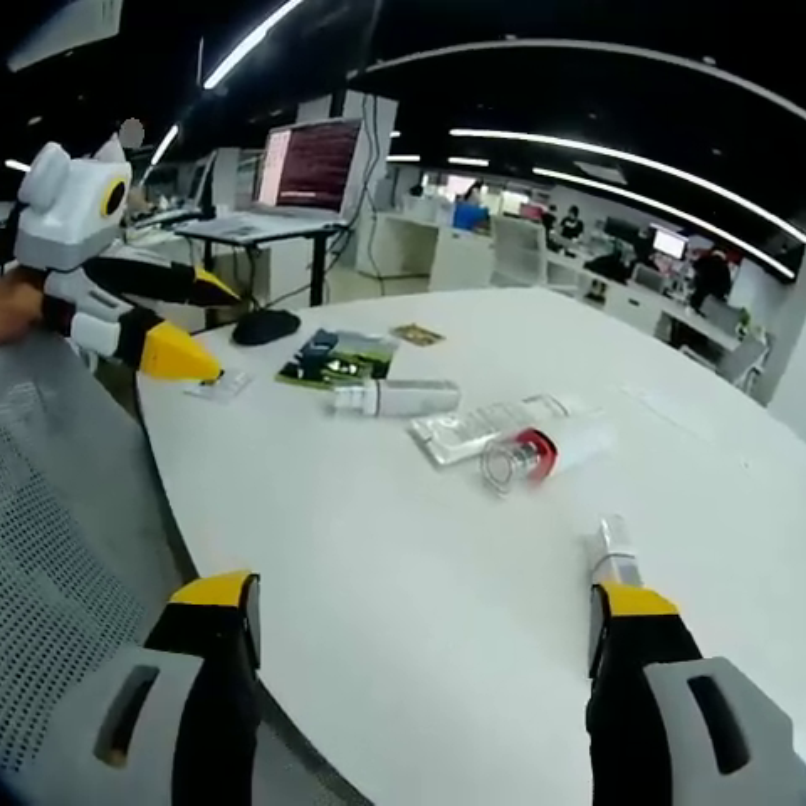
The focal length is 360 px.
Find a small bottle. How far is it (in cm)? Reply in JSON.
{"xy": [371, 398], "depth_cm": 31.8}
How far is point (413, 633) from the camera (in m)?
0.172
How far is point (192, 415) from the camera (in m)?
0.289
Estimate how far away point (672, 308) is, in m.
2.046
